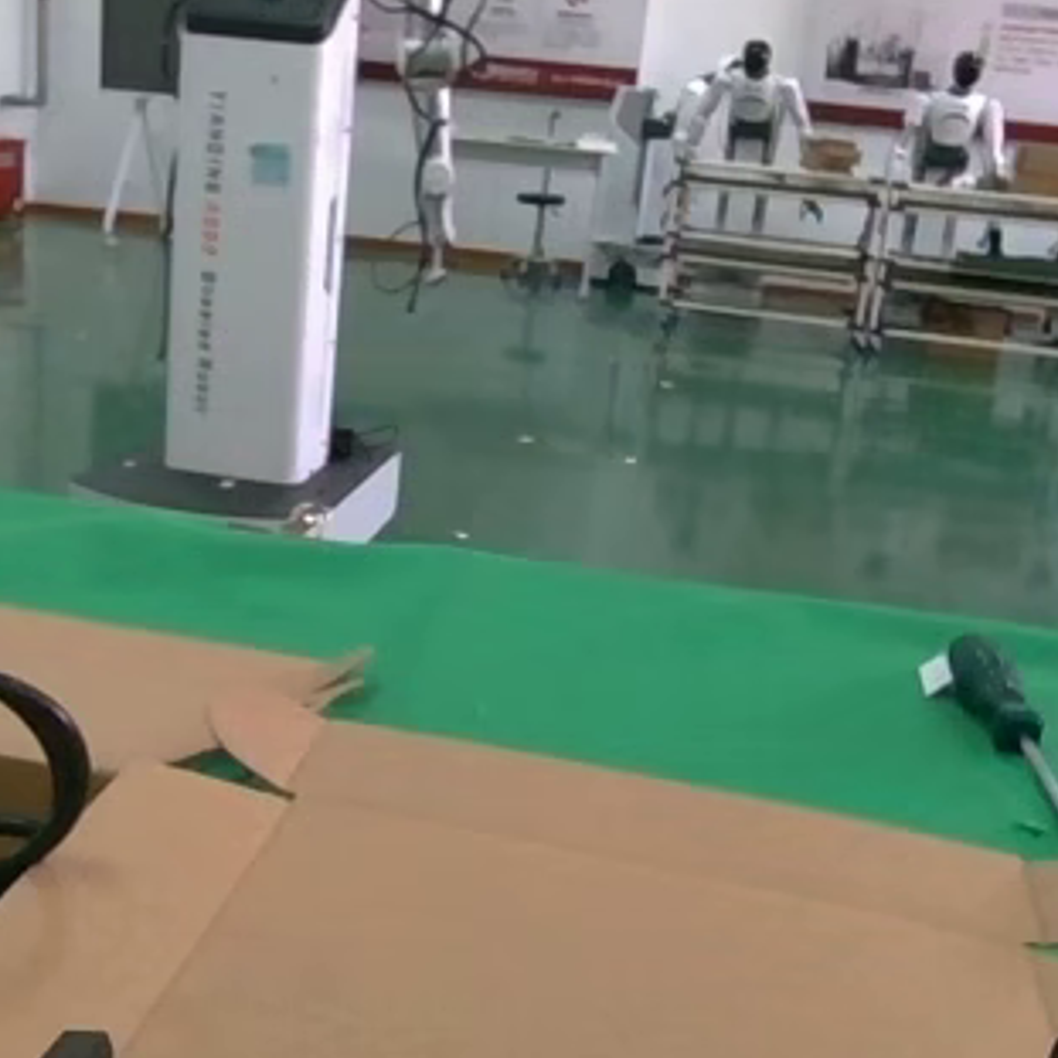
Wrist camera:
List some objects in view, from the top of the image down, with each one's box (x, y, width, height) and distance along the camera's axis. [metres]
1. humanoid robot: [674, 37, 136, 194]; 6.165 m
2. humanoid robot: [895, 51, 112, 201]; 6.137 m

